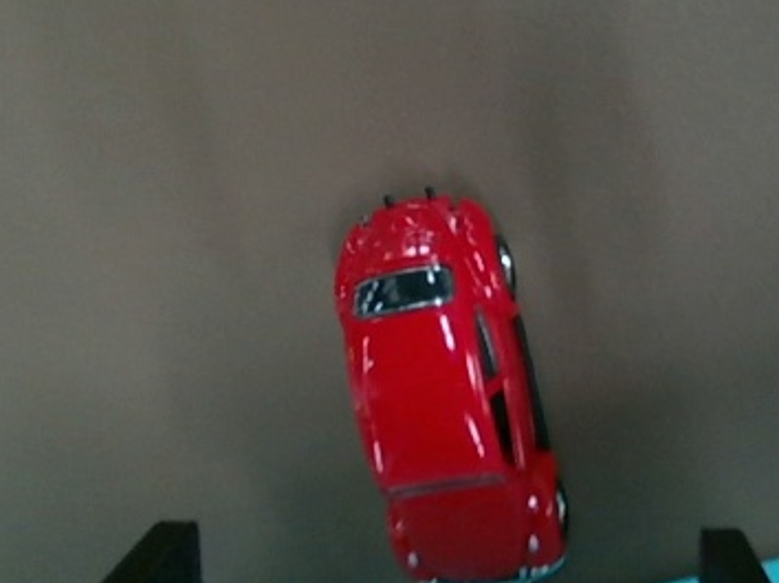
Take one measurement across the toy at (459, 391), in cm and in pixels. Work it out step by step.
Actual size ~ 4.3 cm
Edge pixels: (358, 414), (534, 375)
Apparent size = sqrt((534 - 358)**2 + (414 - 375)**2) = 180 px
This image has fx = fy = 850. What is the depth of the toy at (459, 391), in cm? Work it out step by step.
Distance from the camera = focal length * actual size / apparent size = 850 * 4.3 / 180 = 20.3 cm
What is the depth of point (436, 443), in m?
0.196
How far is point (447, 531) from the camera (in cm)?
20.4
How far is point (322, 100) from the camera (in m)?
0.211
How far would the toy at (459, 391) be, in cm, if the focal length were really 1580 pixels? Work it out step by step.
Distance from the camera = focal length * actual size / apparent size = 1580 * 4.3 / 180 = 37.7 cm
